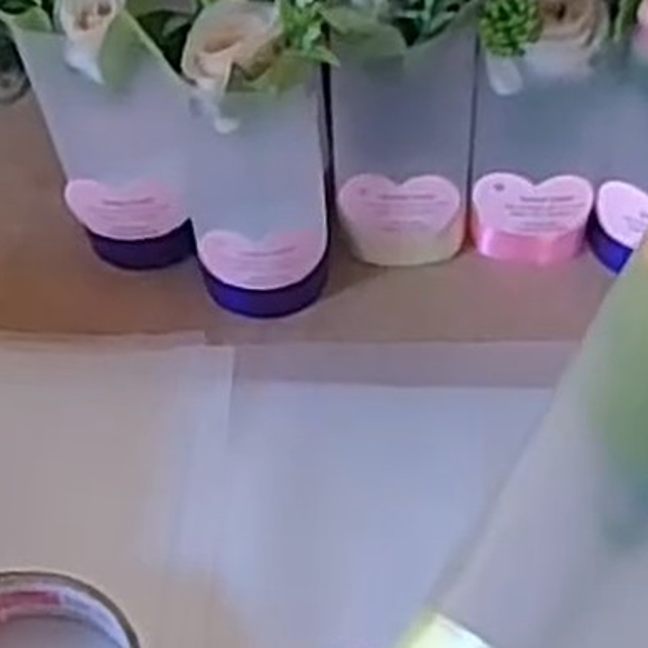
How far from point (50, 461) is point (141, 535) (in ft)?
0.147

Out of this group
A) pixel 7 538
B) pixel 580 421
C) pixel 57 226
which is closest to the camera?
pixel 580 421

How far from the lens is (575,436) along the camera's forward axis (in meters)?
0.240

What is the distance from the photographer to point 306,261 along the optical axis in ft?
1.570

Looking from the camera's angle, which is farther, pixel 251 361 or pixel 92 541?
pixel 251 361

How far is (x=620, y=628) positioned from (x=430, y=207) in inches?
10.61

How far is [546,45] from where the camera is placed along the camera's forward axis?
43.4 centimetres

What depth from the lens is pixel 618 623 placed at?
0.771 feet

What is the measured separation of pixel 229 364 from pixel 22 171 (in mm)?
160

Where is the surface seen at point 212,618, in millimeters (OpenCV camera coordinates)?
(-36, 96, 407)

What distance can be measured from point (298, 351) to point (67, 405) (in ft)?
0.291

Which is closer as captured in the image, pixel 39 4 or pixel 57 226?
pixel 39 4

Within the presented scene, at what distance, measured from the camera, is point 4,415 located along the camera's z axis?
17.86 inches

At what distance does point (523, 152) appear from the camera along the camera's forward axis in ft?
1.591

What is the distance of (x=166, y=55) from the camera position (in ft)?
1.338

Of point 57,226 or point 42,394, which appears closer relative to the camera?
point 42,394

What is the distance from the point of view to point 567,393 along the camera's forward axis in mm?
242

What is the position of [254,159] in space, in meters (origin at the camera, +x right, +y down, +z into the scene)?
(-0.026, -0.061, 0.453)

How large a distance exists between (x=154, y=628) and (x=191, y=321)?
0.434 ft

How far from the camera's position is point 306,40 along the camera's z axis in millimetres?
397

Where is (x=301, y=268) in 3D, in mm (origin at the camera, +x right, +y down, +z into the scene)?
(-9, -22, 479)

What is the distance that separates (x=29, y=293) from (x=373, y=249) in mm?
141

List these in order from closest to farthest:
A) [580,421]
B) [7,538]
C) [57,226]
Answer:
[580,421] < [7,538] < [57,226]
